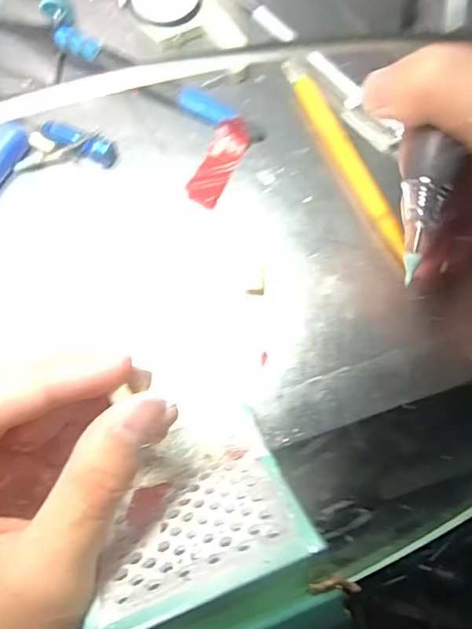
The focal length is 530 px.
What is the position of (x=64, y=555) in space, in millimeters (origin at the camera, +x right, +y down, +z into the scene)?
(-49, 69, 147)

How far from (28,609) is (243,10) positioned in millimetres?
295

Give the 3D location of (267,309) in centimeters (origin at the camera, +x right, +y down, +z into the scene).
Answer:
(1.5, -0.1, 24.3)

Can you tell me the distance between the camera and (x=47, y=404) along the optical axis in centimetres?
15.2

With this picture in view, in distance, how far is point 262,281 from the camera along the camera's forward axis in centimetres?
24.6

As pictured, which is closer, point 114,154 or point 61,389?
point 61,389

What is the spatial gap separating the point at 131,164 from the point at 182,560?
0.19m

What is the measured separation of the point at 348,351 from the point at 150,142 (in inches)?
5.62

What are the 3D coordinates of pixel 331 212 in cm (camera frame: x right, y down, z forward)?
(4.6, -4.8, 25.7)

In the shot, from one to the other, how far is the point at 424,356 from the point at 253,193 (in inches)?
4.41

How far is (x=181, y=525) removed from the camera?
0.589ft

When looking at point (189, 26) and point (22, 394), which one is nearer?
point (22, 394)

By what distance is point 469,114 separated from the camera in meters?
0.16

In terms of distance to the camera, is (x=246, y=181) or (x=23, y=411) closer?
(x=23, y=411)

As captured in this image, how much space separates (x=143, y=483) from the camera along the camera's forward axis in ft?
0.70

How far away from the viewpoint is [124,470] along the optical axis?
156 millimetres

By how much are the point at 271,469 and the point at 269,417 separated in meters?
0.04

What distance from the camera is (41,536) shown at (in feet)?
0.49

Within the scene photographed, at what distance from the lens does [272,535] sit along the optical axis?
16.2 cm

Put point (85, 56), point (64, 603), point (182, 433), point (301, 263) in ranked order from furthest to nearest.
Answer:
1. point (85, 56)
2. point (301, 263)
3. point (182, 433)
4. point (64, 603)

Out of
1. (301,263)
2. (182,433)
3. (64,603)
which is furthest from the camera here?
(301,263)

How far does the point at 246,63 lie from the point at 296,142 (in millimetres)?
52

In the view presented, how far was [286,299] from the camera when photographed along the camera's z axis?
24.4 cm
